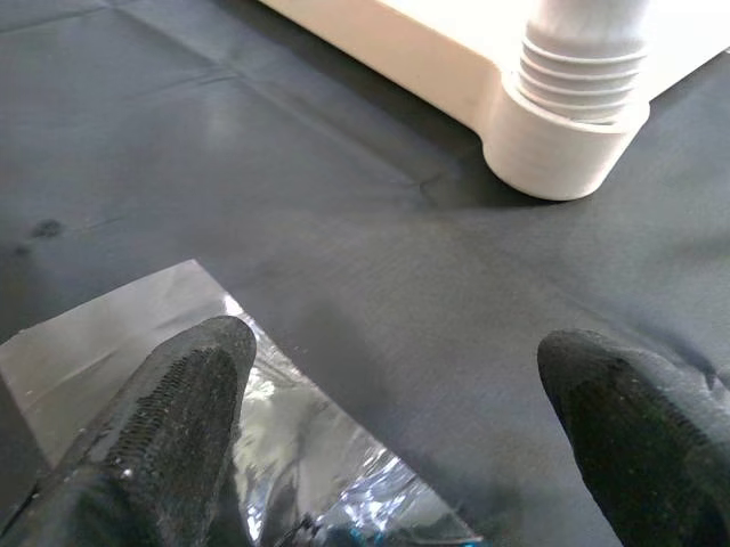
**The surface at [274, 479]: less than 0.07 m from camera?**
no

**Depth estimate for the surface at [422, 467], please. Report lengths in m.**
0.121 m

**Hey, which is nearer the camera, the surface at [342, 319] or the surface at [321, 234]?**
the surface at [342, 319]

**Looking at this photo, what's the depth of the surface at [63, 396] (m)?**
0.121 m

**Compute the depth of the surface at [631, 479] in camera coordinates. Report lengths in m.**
0.072 m

